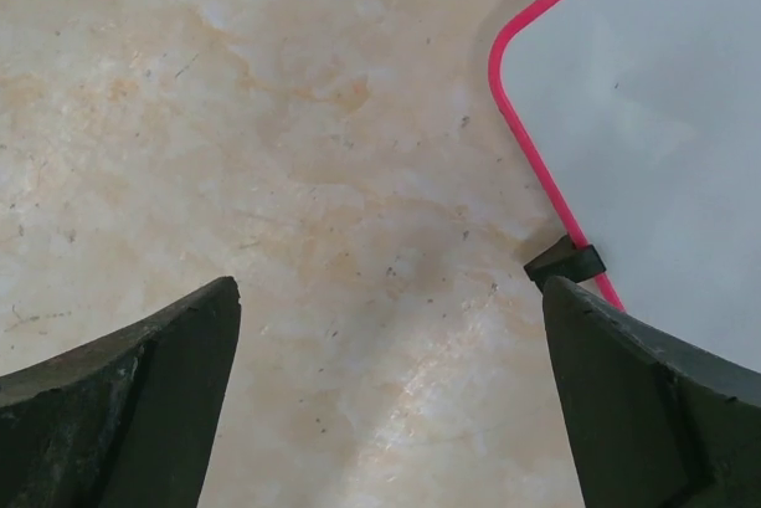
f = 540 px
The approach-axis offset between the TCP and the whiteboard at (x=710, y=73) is 3.1 inches.
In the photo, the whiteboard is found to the right of the gripper.
